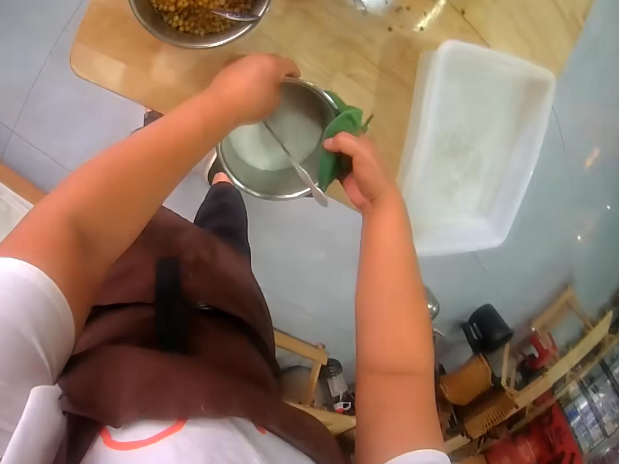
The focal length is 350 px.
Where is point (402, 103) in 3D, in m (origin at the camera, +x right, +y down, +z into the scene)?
(0.156, -0.202, 0.516)

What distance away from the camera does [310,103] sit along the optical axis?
467mm

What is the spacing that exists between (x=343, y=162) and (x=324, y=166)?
0.03 m

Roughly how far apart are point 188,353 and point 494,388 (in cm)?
240.7

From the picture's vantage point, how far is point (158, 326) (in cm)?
29.7

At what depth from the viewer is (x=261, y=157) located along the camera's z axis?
1.593 feet

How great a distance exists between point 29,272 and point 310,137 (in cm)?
40.9

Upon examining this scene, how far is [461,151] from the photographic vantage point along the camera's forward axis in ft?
1.77

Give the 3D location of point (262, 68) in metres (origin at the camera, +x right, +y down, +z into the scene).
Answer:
(-0.045, -0.170, 0.326)

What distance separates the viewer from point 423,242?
617 millimetres

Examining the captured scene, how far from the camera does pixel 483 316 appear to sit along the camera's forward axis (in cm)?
221.5

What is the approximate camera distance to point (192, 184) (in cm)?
88.2

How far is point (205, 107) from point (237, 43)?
0.17 metres

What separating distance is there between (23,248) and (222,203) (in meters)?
0.68

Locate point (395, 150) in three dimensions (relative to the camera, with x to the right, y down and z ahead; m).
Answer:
(0.148, -0.136, 0.563)

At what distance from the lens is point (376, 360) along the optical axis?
334mm

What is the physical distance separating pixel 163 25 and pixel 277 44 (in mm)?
156

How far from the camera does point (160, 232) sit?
523mm
